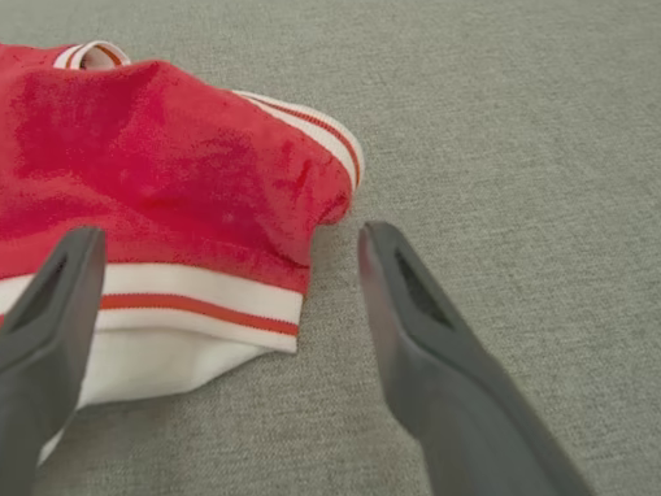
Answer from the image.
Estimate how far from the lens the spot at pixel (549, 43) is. 30.5 cm
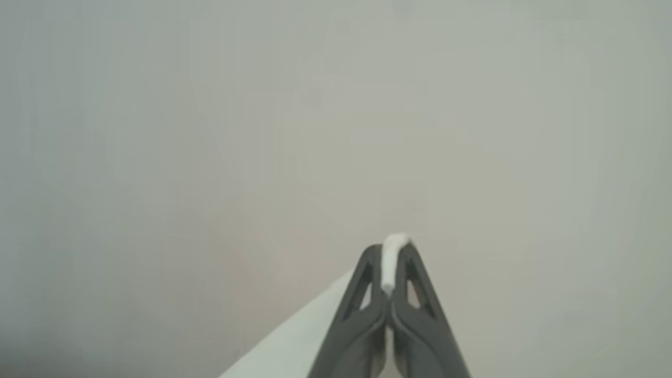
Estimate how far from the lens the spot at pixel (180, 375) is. 57.9 cm
